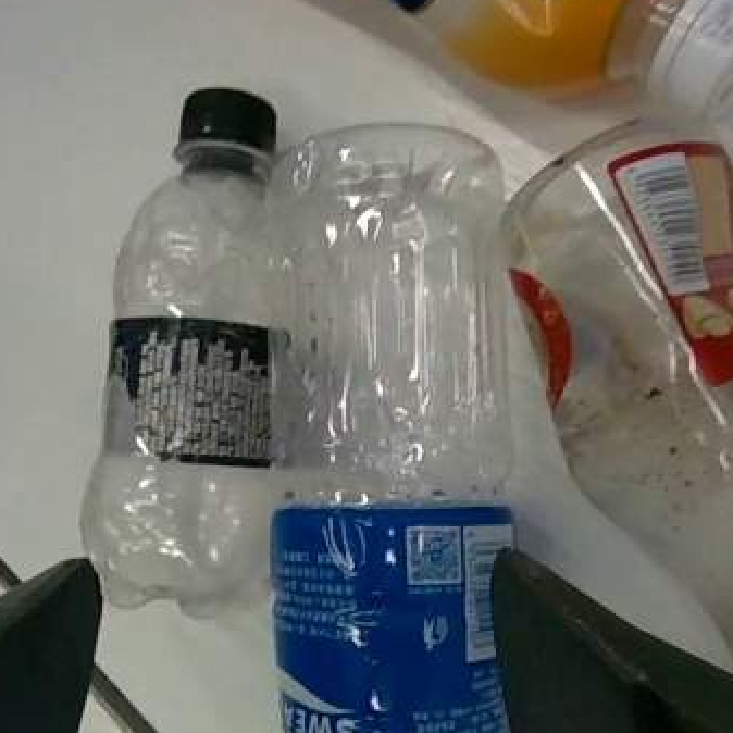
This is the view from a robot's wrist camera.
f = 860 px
For the orange-liquid bottle at <544, 11> to get to the grimy red-capped bottle at <694, 396>, it must be dragged across the image to the right.
the on-screen vertical direction for getting the grimy red-capped bottle at <694, 396> to the orange-liquid bottle at <544, 11> is up
